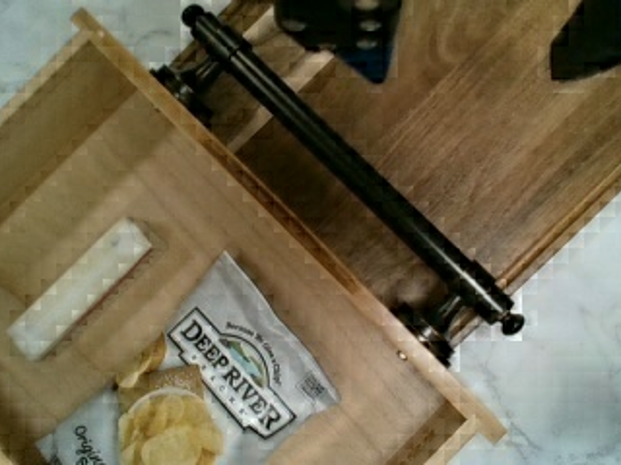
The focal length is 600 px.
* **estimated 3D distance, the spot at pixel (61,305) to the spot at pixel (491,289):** 28.8 centimeters
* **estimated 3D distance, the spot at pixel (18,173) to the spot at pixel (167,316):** 14.7 centimeters
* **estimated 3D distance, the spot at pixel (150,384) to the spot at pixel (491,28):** 35.5 centimeters
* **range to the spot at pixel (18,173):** 44.3 centimeters
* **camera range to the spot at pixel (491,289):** 36.3 centimeters
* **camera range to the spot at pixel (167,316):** 44.8 centimeters
